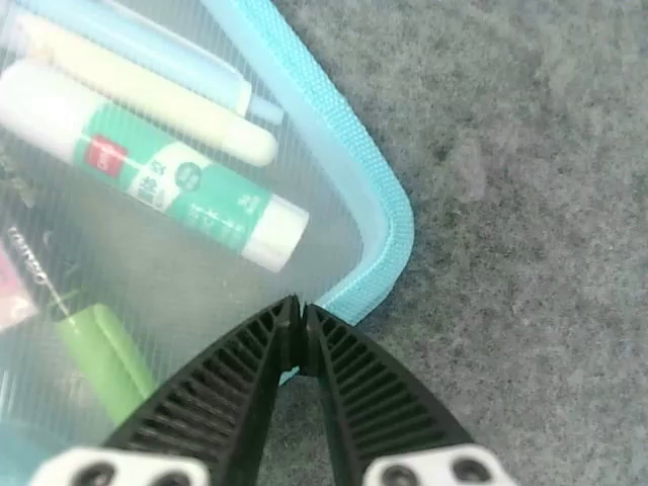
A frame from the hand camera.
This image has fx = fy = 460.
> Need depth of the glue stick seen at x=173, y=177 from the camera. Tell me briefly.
0.128 meters or so.
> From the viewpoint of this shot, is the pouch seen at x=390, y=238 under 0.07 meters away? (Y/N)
N
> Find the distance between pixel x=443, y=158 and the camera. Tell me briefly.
0.153 meters from the camera.
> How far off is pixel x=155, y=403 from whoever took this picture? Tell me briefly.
0.087 meters or so.
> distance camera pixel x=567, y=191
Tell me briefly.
Around 0.160 meters.
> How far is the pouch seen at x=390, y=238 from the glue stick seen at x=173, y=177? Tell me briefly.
~0.065 meters
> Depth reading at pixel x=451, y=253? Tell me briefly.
It's 0.150 meters away.
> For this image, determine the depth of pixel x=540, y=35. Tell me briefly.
Looks like 0.164 meters.
